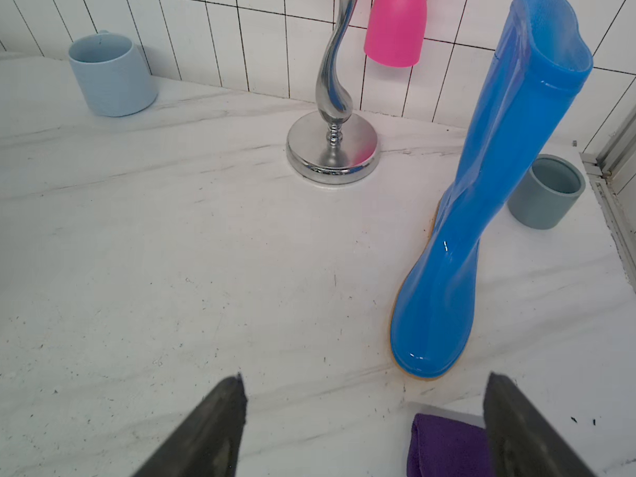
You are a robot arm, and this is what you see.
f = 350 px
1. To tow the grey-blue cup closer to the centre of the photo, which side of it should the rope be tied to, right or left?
Left
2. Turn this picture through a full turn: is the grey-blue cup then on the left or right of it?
Right
